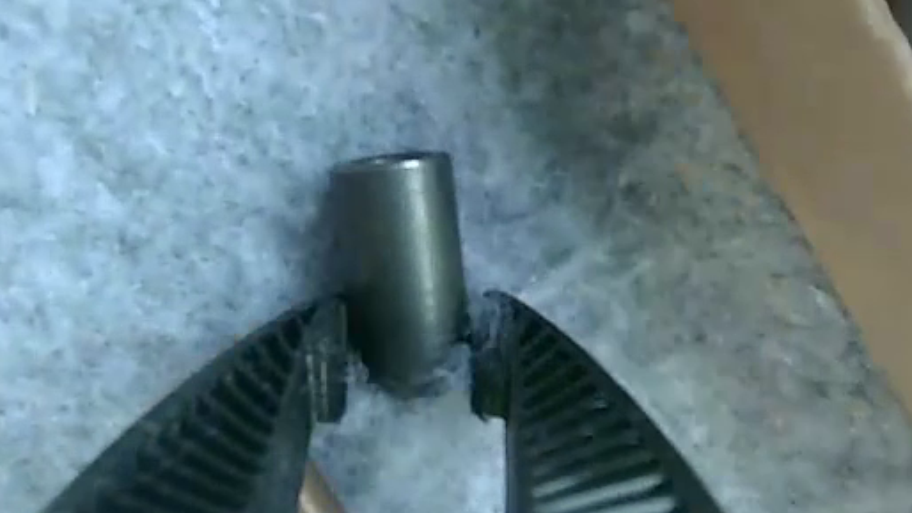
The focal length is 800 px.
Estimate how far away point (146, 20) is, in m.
0.12
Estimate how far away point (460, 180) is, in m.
0.12
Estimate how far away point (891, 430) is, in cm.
12.8
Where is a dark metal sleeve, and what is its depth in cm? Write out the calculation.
Pixel: (396, 203)
Opposite edges: (388, 155), (416, 393)
Size in pixels = √((416 − 388)² + (393 − 155)²) = 240 px
True size ≈ 3.3 cm
Depth = focal length × true size ÷ size in pixels = 800 × 3.3 ÷ 240 = 11.0 cm
